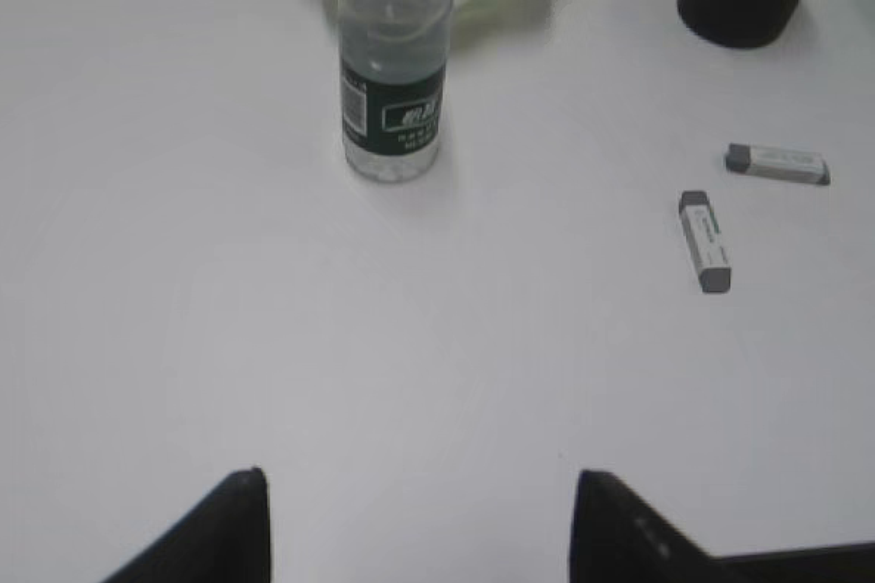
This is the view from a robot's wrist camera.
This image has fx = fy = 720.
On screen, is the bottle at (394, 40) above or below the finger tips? Above
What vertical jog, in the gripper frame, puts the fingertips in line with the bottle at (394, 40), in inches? 3in up
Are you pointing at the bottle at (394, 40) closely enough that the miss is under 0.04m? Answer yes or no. No
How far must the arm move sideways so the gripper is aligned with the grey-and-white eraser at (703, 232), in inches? 7in to the right
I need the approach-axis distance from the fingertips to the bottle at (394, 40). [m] 0.29m
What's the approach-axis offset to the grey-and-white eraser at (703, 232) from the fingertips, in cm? 32cm
